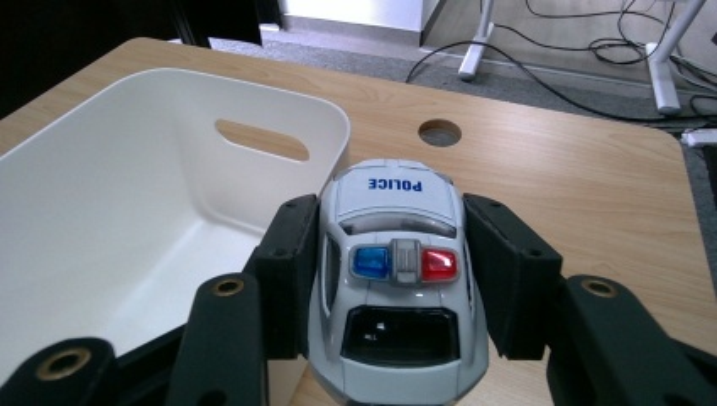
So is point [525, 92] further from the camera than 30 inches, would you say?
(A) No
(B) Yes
B
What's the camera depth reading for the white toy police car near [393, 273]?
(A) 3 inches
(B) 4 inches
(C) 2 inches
A
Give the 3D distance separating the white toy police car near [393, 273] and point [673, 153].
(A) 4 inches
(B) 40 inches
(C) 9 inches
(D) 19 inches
D
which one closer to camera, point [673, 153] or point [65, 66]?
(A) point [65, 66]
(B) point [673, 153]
B
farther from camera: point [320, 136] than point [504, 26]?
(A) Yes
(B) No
B
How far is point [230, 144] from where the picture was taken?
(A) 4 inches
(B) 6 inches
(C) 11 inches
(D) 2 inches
C
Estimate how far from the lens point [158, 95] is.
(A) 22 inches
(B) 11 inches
B
